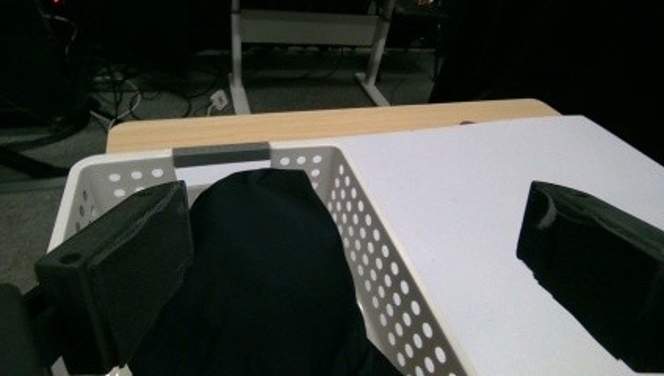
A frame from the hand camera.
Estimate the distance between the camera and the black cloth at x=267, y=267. Roughly 190 mm.
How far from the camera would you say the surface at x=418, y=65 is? Close to 2411 mm.
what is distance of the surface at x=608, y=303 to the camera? About 67 mm from the camera.
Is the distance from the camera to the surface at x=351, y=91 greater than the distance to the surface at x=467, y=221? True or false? true
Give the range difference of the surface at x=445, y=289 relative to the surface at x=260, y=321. Close to 138 mm.
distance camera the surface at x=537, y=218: Around 84 mm.
